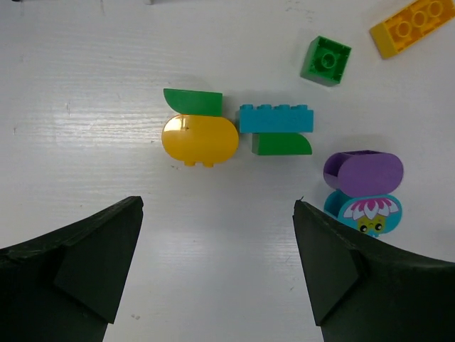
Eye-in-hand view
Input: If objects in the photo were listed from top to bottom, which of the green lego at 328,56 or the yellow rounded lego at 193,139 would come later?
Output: The yellow rounded lego
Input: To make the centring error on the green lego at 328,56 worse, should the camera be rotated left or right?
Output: Left
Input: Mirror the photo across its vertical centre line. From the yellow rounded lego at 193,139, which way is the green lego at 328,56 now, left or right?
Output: Left
